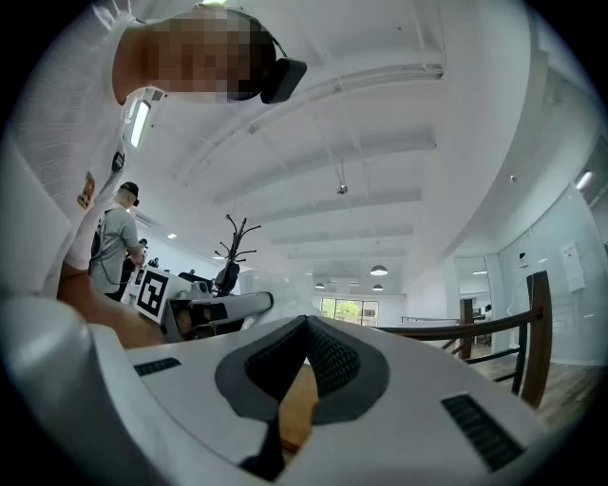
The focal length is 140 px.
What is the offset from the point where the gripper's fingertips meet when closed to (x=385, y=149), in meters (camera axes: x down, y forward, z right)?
(-1.938, 2.295, 1.625)

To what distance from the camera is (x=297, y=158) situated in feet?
10.098

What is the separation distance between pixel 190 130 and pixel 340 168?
356.1 centimetres

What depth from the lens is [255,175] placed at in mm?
3650

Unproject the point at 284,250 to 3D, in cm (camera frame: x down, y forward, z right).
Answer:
(43.4, 739.3, -110.7)

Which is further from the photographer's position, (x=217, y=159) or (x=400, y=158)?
(x=217, y=159)

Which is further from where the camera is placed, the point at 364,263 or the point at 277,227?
the point at 364,263

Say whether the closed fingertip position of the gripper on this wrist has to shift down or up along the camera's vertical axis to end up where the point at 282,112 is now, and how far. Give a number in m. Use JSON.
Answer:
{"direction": "up", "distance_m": 2.334}

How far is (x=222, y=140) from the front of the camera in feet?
8.065

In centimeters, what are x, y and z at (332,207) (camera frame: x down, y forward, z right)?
(-110.1, 445.2, 86.8)

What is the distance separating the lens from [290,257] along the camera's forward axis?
794.0cm

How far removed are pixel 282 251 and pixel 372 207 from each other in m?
4.991

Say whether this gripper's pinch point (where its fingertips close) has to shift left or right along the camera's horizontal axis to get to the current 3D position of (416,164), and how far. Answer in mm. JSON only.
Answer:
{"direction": "right", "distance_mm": 2553}

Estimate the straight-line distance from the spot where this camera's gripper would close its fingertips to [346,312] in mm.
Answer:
9268

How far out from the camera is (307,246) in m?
6.744

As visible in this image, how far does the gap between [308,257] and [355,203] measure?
161.95 inches

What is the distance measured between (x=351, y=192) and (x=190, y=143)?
4399 millimetres

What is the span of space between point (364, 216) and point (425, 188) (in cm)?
206.2

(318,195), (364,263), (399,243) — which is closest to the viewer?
(318,195)

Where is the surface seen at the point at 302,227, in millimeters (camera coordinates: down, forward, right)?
(-588, 5762, -128)

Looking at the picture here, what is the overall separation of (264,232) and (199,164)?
392.4 centimetres

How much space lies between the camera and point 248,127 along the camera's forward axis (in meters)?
2.246

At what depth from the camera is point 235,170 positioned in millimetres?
3462

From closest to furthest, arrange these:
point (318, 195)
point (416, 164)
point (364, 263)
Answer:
point (416, 164) < point (318, 195) < point (364, 263)

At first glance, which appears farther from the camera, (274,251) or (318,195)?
(274,251)

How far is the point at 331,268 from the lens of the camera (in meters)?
7.961

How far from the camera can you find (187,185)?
374.7 centimetres
